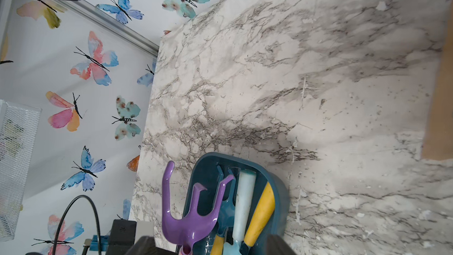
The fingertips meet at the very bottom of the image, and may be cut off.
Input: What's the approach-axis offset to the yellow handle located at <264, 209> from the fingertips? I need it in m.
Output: Around 0.119 m
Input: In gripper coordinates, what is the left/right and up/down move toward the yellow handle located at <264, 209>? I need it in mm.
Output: 75 mm to the right, 92 mm down
